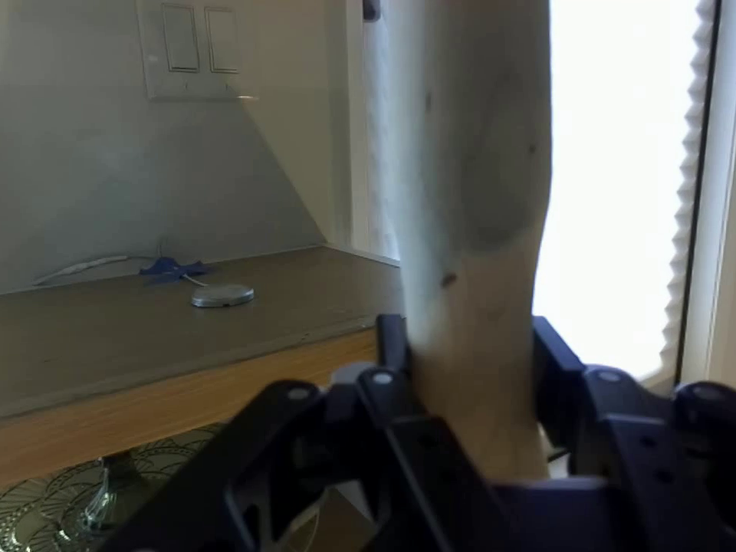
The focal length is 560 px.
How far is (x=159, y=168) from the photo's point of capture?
0.601 metres

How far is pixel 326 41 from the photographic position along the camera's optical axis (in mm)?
679

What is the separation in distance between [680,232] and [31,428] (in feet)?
4.868

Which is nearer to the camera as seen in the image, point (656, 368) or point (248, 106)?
point (248, 106)

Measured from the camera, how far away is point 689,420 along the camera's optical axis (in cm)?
11.7

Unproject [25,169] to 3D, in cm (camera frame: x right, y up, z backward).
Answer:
(-32.9, 10.3, -53.4)

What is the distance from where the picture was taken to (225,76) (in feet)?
2.033

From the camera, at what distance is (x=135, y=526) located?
81 millimetres

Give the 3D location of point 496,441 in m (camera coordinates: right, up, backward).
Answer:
(0.032, -0.042, -0.143)

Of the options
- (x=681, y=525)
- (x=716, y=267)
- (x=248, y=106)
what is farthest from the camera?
(x=716, y=267)

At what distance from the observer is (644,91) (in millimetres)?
1278

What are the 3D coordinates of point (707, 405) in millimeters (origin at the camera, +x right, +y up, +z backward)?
(68, -26, -115)

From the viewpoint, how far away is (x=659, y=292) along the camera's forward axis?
1440mm

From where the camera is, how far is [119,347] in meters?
0.378

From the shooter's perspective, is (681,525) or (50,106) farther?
(50,106)

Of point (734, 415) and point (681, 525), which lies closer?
point (681, 525)

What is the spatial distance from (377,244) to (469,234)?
0.648 meters

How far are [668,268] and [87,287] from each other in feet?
4.461

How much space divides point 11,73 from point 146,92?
11.9cm

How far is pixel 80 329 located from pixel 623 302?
128.1 cm

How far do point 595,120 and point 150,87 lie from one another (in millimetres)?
982

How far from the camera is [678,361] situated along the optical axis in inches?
60.40

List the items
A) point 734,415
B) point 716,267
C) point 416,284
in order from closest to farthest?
point 734,415 < point 416,284 < point 716,267
